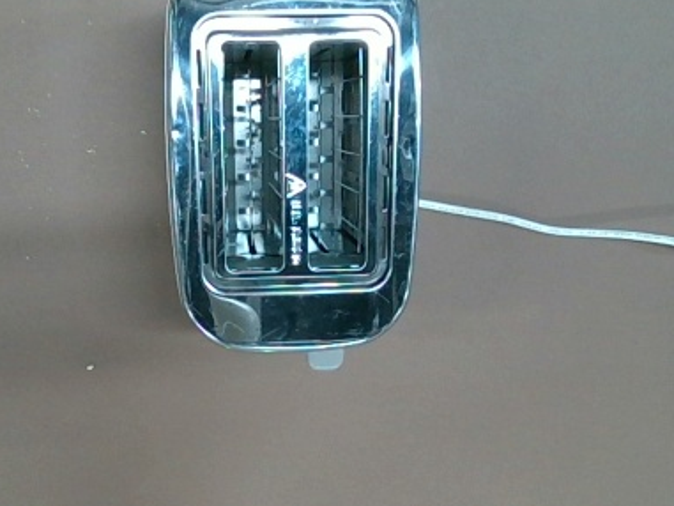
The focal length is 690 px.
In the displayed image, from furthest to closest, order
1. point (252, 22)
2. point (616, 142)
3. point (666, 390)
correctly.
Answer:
point (666, 390)
point (616, 142)
point (252, 22)

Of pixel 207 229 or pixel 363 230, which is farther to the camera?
pixel 363 230

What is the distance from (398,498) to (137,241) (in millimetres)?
353

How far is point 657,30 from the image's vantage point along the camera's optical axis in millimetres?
624

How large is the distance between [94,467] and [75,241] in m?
0.217

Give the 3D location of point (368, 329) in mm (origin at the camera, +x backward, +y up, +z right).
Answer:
(-443, -50, 19)

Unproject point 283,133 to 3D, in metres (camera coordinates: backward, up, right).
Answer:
(-0.417, 0.072, -0.033)

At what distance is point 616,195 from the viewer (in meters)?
0.646

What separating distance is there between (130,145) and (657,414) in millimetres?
558

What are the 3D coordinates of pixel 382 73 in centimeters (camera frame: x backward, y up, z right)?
(-41.6, 10.6, 2.6)

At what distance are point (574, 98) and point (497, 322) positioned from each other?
8.19 inches

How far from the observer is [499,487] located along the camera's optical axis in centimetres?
68.3

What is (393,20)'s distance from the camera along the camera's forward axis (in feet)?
1.337

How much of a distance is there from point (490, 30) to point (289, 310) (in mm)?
322

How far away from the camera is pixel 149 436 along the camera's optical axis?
620 mm

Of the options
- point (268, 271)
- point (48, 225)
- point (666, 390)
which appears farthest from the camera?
point (666, 390)

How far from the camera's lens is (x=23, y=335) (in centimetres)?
58.5

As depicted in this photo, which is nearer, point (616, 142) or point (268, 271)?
point (268, 271)

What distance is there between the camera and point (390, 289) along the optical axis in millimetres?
440

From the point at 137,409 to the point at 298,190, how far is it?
1.017 ft

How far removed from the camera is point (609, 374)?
26.68 inches

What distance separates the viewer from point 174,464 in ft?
2.062

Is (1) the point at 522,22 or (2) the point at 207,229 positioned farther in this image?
(1) the point at 522,22
